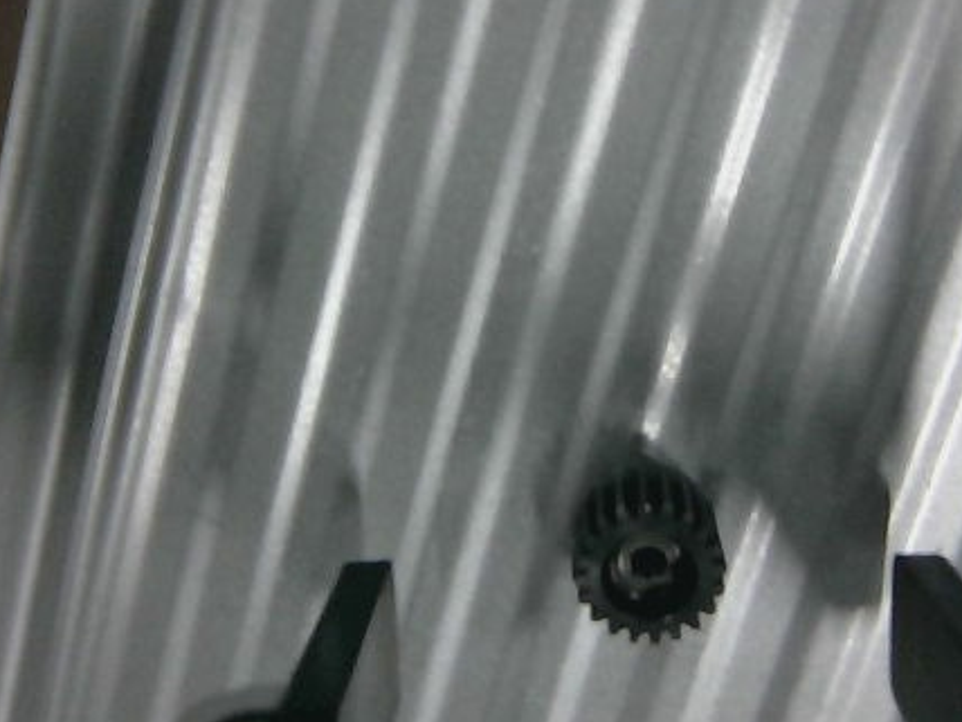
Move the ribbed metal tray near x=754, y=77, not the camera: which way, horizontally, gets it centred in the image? Left.
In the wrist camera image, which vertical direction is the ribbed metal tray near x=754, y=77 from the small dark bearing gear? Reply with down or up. Up.
